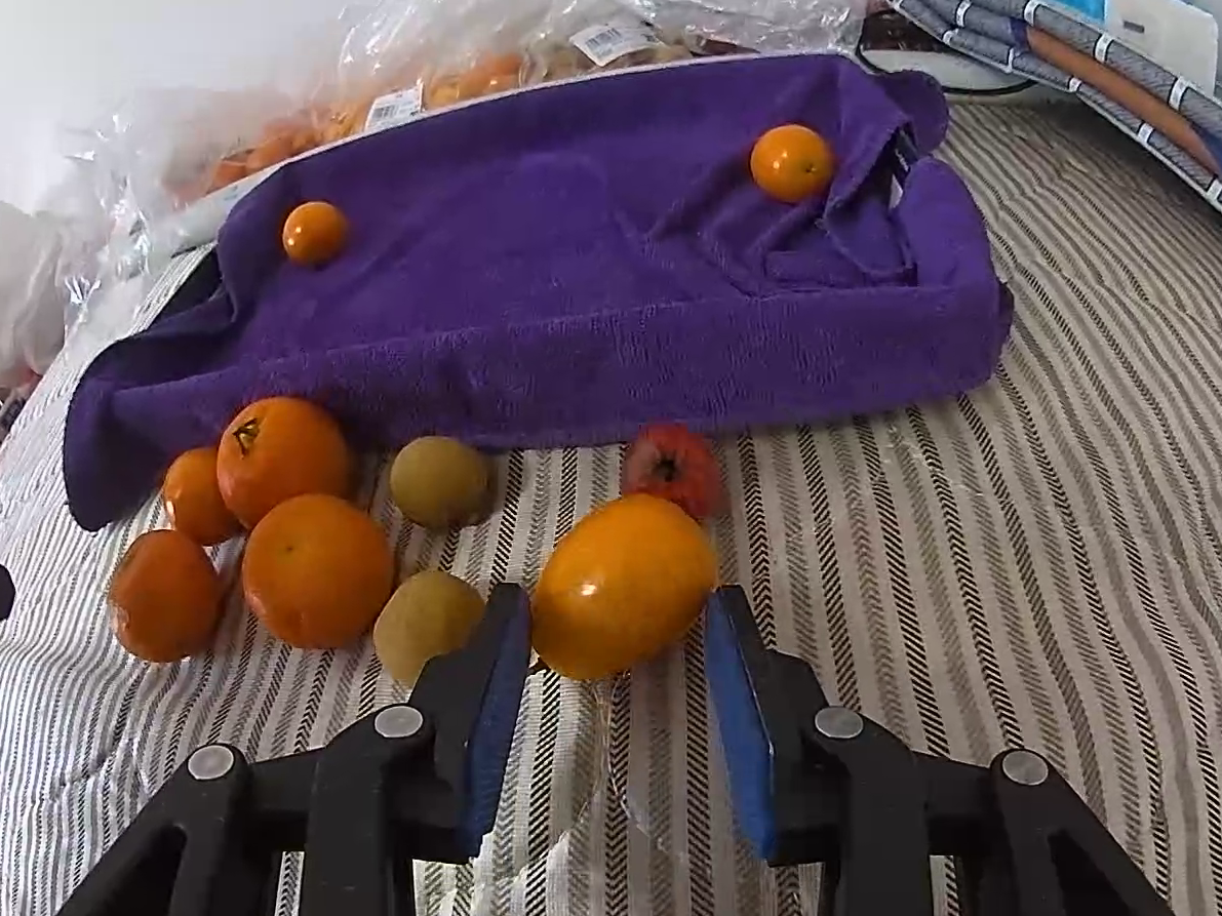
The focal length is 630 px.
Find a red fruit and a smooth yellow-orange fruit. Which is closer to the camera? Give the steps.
Red fruit: at (670, 463), depth ~ 14.4 cm
Smooth yellow-orange fruit: at (631, 574), depth ~ 11.0 cm
Depths: 11.0 < 14.4
Closer: smooth yellow-orange fruit
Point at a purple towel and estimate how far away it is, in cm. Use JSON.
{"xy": [562, 264], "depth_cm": 22.8}
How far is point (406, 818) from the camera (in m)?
0.063
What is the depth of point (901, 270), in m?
0.170
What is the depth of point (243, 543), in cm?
18.0
